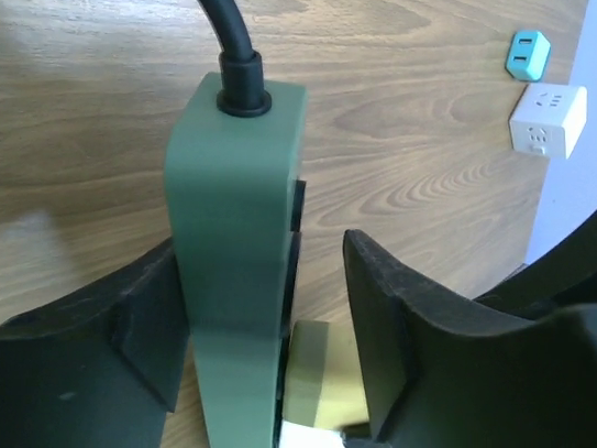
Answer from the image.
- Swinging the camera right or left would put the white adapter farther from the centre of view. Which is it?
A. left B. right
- A. left
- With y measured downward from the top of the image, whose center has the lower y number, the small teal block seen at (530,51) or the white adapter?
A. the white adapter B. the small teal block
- B. the small teal block
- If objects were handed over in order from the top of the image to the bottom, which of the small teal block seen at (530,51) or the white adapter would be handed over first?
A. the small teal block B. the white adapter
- A. the small teal block
